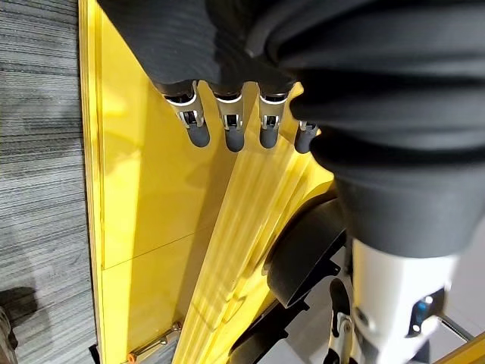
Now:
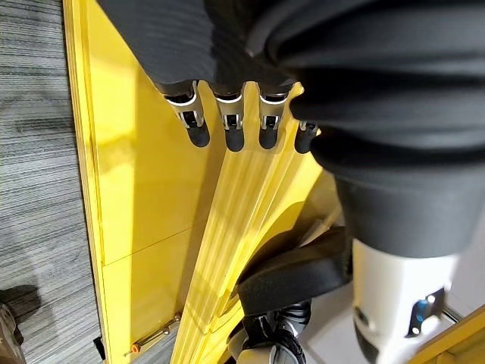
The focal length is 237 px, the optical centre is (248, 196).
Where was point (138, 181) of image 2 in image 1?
[143, 183]
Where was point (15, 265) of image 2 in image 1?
[14, 266]
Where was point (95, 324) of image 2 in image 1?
[92, 331]
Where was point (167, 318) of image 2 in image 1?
[165, 328]
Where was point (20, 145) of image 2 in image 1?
[27, 143]
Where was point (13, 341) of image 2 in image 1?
[7, 345]
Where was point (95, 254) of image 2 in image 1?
[95, 257]
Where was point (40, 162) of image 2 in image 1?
[45, 161]
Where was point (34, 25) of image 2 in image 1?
[48, 24]
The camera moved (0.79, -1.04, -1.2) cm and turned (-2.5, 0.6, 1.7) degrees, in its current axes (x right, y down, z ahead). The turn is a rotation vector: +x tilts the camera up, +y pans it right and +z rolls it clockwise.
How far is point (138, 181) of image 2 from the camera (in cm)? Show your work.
Match in image 1: (143, 183)
Lens distortion: small
With the camera's turn undone = (143, 183) rotated by (2.5, -0.6, -1.7) degrees = (139, 176)
Disparity in y = 176 - 181 = -5 px, too small to triangulate
Estimated depth ≈ 54.9 cm
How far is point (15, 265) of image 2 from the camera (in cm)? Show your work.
Match in image 1: (14, 266)
Lens distortion: small
With the camera's turn undone = (14, 266) rotated by (2.5, -0.6, -1.7) degrees = (14, 262)
Disparity in y = 262 - 265 = -3 px, too small to triangulate
Estimated depth ≈ 63.4 cm
